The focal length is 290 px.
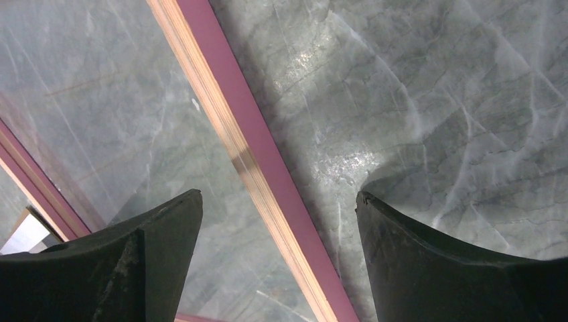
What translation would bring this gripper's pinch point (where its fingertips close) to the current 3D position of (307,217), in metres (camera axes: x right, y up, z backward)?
(0.016, -0.015, -0.020)

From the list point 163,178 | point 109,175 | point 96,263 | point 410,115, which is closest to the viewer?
point 96,263

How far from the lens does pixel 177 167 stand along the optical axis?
0.685 ft

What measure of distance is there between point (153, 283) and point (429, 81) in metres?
0.124

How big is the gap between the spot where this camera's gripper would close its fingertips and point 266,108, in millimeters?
46

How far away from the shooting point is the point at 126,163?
0.777 ft

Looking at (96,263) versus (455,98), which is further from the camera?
(455,98)

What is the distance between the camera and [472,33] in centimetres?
9.9

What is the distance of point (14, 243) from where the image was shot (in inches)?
21.05

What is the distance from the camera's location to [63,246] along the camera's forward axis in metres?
0.077

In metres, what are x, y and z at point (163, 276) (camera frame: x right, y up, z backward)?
(-0.045, -0.042, -0.104)

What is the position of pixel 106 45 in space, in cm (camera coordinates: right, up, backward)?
(-11.3, 7.1, -17.9)

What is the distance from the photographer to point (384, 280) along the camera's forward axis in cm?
10.4

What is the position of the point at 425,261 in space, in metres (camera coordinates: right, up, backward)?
(0.035, -0.026, -0.074)

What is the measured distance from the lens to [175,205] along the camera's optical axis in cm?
11.7

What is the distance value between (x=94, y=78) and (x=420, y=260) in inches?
8.91

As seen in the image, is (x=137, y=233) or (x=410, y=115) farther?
(x=410, y=115)

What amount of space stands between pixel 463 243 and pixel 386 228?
2.6 centimetres

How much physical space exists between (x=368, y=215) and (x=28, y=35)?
26.4cm

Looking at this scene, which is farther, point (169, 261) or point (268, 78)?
point (268, 78)

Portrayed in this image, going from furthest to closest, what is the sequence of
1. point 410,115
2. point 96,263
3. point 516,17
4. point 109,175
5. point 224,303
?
point 224,303, point 109,175, point 410,115, point 516,17, point 96,263

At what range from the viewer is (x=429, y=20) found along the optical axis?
0.335ft

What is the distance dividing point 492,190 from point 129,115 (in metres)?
0.219

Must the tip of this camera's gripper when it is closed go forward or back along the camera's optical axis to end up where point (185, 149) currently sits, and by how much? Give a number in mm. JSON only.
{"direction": "forward", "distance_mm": 46}

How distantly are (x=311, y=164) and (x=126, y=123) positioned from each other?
5.64 inches

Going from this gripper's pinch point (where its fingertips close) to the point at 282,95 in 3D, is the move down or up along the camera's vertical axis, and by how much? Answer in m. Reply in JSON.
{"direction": "up", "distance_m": 0.050}

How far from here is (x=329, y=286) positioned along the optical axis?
16.9 centimetres
